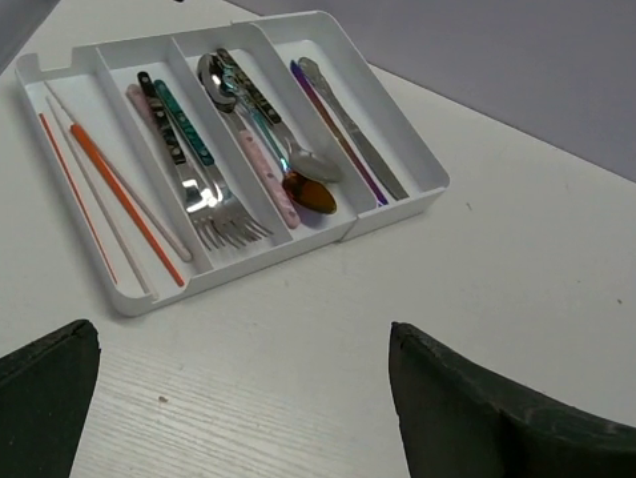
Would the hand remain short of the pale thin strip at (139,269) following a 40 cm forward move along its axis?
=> no
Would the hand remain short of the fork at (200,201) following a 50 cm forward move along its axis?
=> no
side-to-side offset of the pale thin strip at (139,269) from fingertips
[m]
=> left by 0.097
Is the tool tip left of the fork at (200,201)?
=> no
